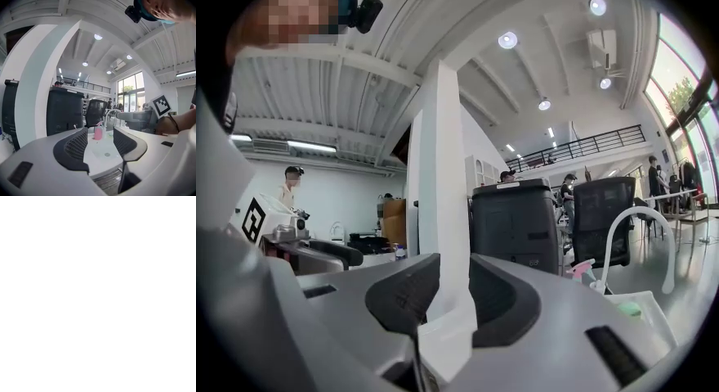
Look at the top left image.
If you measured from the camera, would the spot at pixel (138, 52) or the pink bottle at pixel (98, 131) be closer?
pink bottle at pixel (98, 131)

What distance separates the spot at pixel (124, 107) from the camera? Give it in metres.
5.806

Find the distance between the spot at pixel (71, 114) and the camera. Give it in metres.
0.721

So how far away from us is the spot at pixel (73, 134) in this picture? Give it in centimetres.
7.7

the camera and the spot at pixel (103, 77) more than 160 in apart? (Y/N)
Y

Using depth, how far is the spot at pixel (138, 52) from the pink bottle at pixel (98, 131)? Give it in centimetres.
218.3

